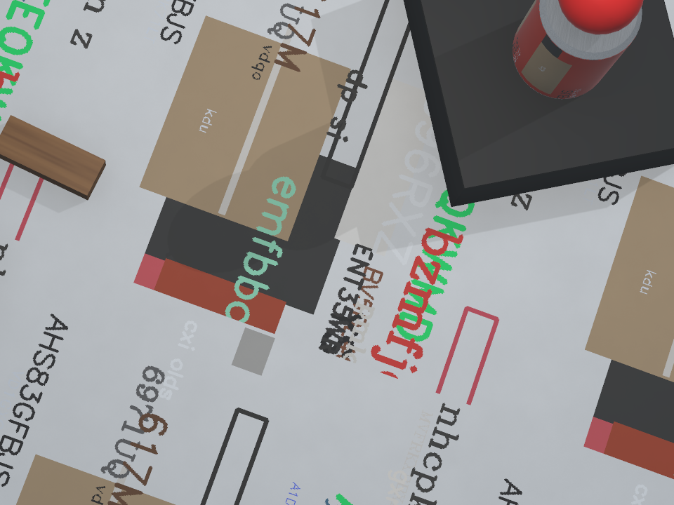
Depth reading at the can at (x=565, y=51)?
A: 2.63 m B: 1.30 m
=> B
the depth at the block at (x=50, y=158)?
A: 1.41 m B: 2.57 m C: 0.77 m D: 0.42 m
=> A
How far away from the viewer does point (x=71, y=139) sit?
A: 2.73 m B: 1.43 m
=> B
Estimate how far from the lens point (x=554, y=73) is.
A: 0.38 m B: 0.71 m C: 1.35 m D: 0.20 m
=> C
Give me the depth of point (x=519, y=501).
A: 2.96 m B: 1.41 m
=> B
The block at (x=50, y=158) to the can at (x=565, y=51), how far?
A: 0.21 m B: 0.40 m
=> B
